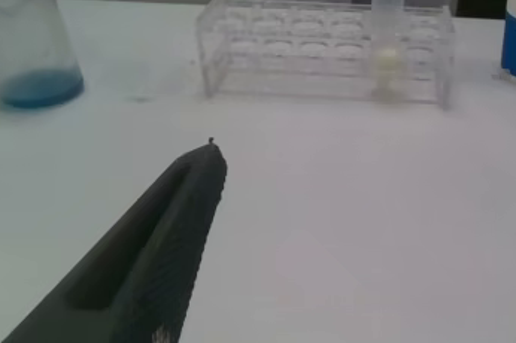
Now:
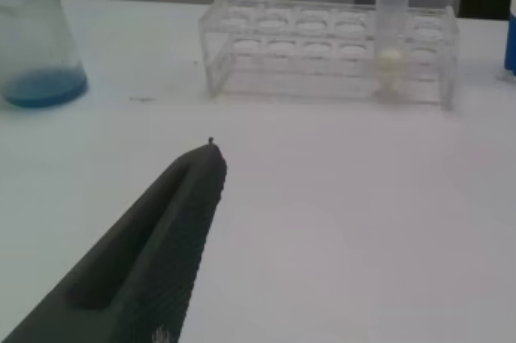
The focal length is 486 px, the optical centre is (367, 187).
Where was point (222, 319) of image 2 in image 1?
[219, 319]
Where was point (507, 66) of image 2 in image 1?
[504, 65]
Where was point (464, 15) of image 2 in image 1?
[461, 14]
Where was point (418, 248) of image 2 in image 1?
[414, 247]
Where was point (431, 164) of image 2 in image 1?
[428, 163]
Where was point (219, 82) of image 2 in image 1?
[216, 82]
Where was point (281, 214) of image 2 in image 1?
[277, 213]
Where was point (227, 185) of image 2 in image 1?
[227, 185]
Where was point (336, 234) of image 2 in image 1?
[332, 234]
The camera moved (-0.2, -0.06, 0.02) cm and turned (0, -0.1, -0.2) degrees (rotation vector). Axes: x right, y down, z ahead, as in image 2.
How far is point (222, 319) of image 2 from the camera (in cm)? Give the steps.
Match in image 1: (219, 319)
Lens distortion: small
Corrected for the turn = (219, 319) rotated by (0, 0.1, 0.2) degrees = (219, 318)
Shift in x = 219 − 222 = -3 px, too small to triangulate
Depth ≈ 28.3 cm
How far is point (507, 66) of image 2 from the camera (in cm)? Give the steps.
Match in image 1: (504, 65)
Lens distortion: small
Corrected for the turn = (504, 65) rotated by (0, 0.1, 0.2) degrees = (505, 65)
Shift in x = 505 − 507 = -2 px, too small to triangulate
Depth ≈ 52.3 cm
